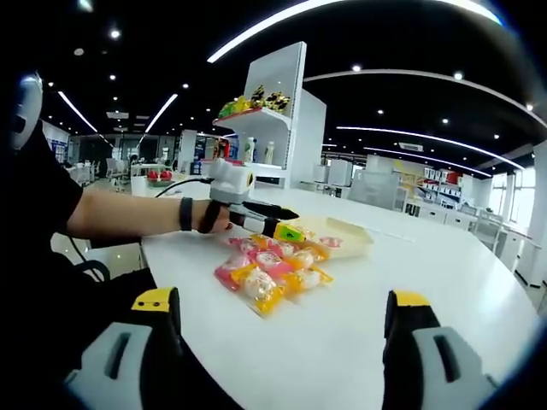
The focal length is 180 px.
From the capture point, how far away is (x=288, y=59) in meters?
1.16

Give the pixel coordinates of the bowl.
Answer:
(345, 237)

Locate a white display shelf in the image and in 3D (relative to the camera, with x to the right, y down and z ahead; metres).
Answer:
(269, 128), at (-0.091, -0.602, 1.304)

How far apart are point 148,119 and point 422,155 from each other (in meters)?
9.87

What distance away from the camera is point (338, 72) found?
7.614ft

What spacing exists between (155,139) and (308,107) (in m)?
5.62

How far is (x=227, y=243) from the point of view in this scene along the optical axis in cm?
34.4

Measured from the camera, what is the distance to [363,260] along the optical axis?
1.079 ft

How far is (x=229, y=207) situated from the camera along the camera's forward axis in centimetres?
31.0

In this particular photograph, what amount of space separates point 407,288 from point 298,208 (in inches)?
21.08

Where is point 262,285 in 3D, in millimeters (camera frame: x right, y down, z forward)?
(-22, 93, 198)

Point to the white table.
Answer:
(359,325)

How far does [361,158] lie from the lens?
5.23m

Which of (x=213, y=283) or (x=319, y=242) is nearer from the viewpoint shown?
(x=213, y=283)

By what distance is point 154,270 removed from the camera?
0.20m

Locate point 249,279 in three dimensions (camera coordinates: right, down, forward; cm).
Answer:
(-3.9, 8.8, 20.2)

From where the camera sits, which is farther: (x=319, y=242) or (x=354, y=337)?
(x=319, y=242)

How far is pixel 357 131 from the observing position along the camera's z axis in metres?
4.88

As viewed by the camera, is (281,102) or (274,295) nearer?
(274,295)

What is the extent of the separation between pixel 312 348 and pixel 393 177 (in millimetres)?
1611
